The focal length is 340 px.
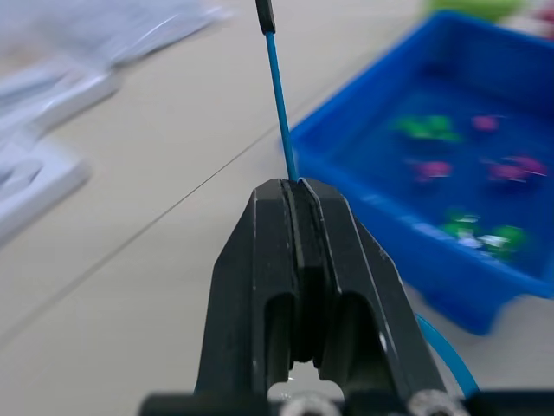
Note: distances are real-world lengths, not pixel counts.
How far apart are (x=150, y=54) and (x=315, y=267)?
50.1 cm

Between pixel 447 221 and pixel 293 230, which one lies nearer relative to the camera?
pixel 293 230

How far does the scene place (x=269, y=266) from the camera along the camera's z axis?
0.060m

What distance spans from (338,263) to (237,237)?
0.020m

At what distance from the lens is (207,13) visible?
51.0cm

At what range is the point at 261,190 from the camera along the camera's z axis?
7.7 centimetres

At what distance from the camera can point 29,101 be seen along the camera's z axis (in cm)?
36.5

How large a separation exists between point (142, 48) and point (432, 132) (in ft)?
1.247

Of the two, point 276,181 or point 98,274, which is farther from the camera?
point 98,274

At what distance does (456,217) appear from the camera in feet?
0.873

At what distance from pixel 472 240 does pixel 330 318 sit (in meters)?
0.234

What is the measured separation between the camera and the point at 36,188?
0.300 meters

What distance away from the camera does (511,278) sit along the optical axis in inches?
6.94

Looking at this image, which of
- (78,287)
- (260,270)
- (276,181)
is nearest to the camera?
(260,270)

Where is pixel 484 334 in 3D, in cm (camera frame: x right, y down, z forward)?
(13.5, 8.2, 21.7)

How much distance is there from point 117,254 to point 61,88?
23.7 cm

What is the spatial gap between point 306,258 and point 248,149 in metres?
0.292

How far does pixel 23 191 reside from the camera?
298 mm

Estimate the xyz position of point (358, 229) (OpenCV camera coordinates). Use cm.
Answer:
(1.6, 0.4, 6.8)

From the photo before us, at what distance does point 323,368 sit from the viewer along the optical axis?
0.067 meters

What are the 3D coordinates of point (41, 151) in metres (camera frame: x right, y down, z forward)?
(-0.231, -0.055, 0.330)

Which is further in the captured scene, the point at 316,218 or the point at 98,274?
the point at 98,274

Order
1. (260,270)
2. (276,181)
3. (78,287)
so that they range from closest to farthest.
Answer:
(260,270) → (276,181) → (78,287)
